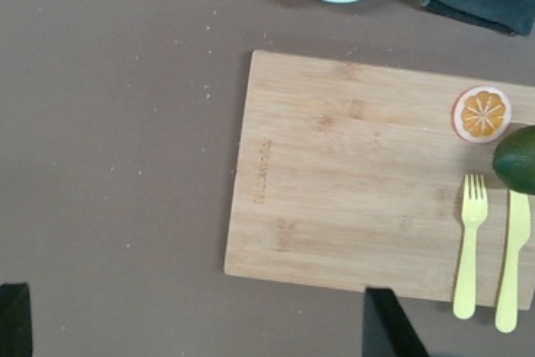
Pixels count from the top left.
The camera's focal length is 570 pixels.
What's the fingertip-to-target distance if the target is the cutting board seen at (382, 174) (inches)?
17.2 in
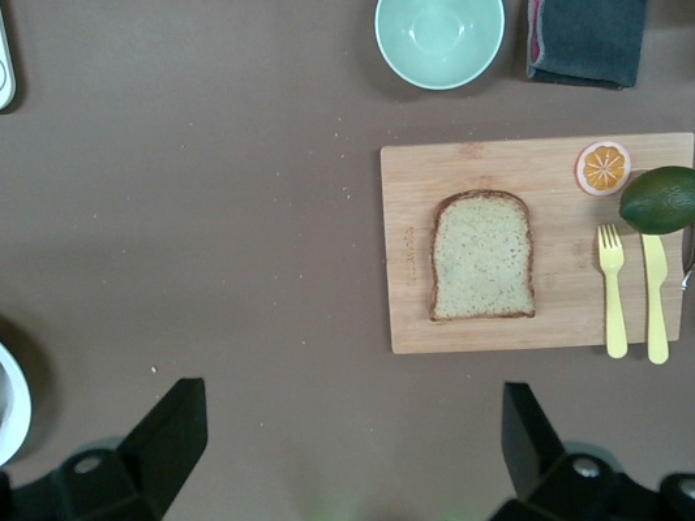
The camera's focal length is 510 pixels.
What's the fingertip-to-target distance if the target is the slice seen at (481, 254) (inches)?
15.9 in
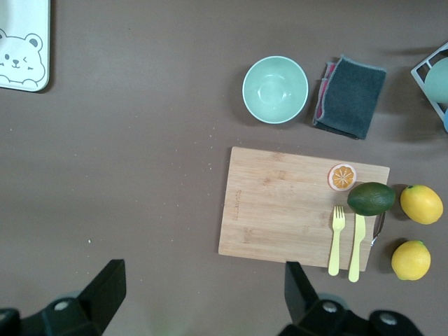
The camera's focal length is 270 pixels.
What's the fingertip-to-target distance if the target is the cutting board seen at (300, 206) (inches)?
17.3 in
